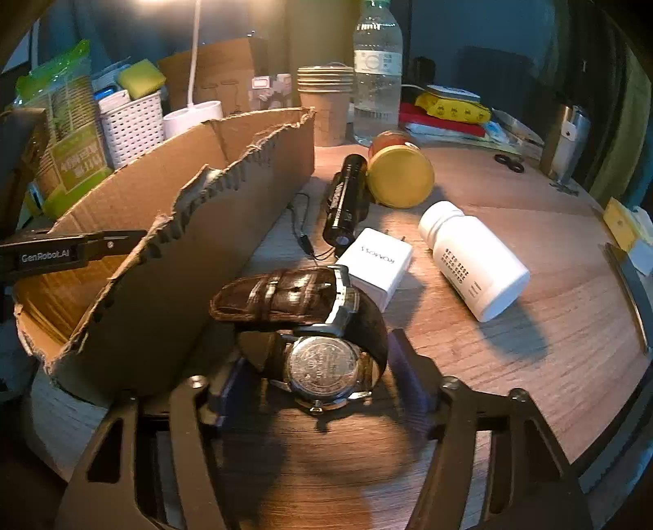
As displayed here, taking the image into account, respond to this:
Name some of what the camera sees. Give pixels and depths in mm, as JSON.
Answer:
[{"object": "watch", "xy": [309, 326], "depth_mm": 71}, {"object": "cardboard box", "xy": [171, 244], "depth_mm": 84}, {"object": "charger", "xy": [377, 265], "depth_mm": 134}]

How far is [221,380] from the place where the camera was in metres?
0.075

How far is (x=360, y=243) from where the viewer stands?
14.7 centimetres

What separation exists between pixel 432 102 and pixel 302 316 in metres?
0.444

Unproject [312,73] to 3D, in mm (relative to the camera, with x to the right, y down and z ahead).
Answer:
(-13, -233, 237)

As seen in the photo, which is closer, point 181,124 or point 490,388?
point 490,388

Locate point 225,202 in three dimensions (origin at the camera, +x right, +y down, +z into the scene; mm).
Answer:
(-47, -31, 111)

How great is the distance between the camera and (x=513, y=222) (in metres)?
0.201

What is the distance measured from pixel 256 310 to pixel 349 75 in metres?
0.308

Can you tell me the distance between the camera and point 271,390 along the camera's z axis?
0.354ft

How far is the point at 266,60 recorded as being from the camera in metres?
0.337

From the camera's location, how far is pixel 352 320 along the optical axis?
0.252 ft

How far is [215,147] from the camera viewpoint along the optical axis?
0.240 metres

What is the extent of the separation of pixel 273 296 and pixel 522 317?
6.32 inches

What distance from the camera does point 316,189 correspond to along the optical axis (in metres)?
0.231

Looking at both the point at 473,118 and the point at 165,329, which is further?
the point at 473,118

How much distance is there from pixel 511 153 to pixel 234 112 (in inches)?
19.96

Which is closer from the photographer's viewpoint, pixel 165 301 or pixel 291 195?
pixel 165 301
